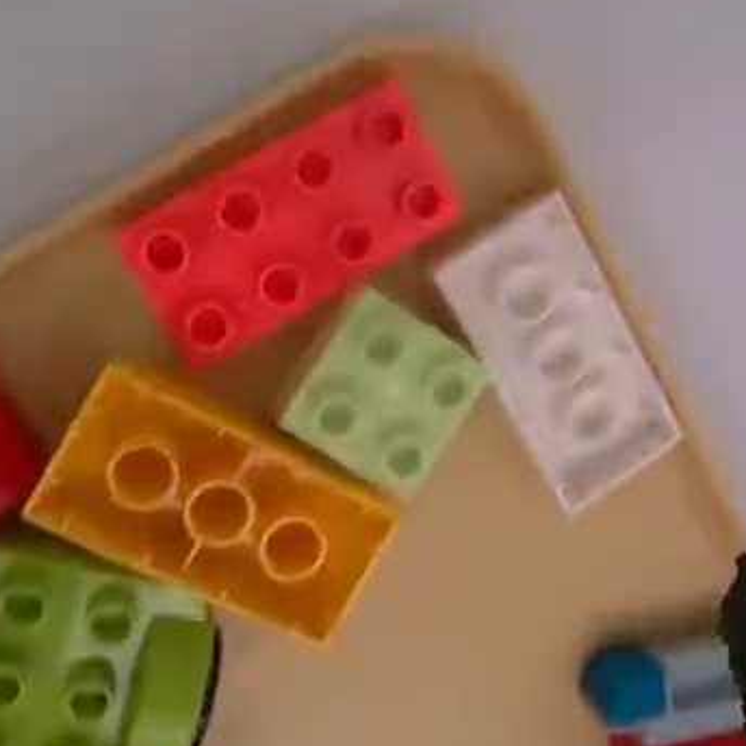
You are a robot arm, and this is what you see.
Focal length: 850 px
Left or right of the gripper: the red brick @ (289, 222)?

Left.

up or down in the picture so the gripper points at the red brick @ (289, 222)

Up.

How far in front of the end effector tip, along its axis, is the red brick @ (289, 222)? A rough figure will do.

About 87 millimetres.

